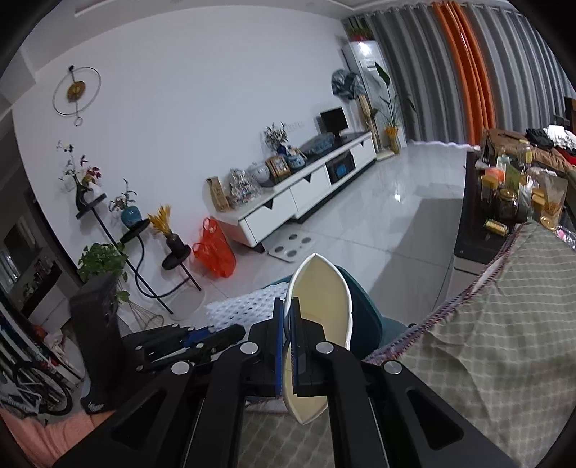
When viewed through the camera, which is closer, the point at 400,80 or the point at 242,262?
the point at 242,262

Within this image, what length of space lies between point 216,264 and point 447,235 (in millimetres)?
1594

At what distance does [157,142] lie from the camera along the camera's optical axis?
1246mm

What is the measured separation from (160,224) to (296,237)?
1.000 metres

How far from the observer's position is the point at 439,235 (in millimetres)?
1162

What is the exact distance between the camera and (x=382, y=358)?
144 mm

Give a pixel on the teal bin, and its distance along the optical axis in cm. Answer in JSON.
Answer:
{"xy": [364, 310], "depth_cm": 26.2}

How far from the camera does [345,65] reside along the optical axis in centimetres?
226.5

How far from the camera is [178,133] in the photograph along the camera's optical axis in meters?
1.329

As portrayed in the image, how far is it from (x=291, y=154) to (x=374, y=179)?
91.5cm

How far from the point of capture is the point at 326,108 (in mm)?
2206

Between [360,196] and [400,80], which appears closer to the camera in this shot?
[360,196]

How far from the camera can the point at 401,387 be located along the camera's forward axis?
0.175 ft

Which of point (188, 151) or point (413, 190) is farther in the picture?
point (413, 190)

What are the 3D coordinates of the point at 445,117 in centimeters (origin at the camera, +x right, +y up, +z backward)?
(226.6, 185.2, -207.7)

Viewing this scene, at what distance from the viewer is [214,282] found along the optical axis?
158.6 centimetres

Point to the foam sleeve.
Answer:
(245,310)

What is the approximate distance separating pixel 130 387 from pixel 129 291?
5.205ft

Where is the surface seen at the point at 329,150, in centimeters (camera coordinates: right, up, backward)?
(44.5, 96.1, -198.6)
